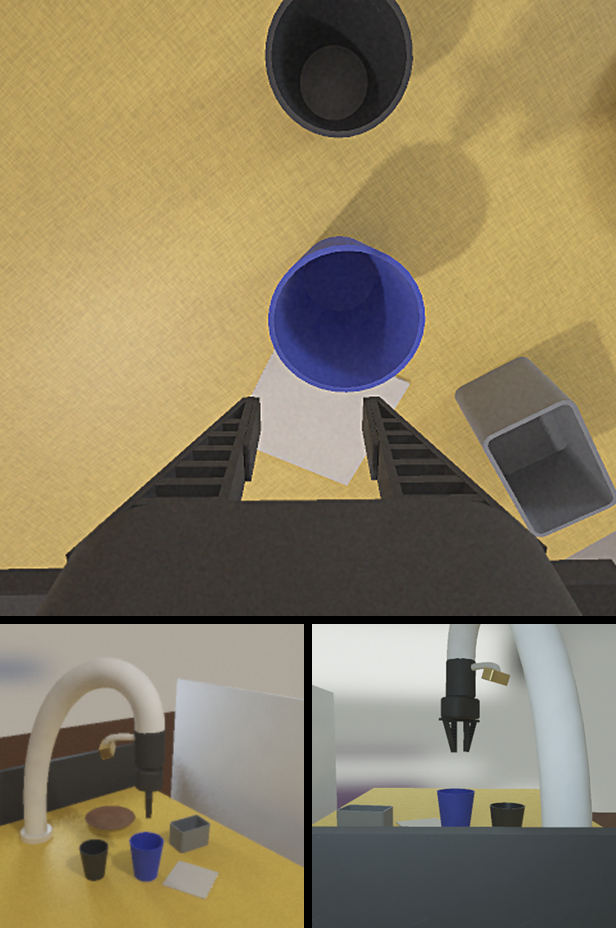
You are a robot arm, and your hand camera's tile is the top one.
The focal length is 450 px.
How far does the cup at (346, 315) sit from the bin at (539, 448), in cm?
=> The distance is about 20.6 cm.
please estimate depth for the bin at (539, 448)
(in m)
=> Maybe 0.369 m.
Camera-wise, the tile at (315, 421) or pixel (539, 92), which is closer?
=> Closer: pixel (539, 92)
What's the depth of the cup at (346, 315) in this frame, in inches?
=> That's 12.8 in.
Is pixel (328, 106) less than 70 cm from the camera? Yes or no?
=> yes
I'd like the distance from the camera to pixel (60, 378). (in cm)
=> I'd estimate 36.1 cm.
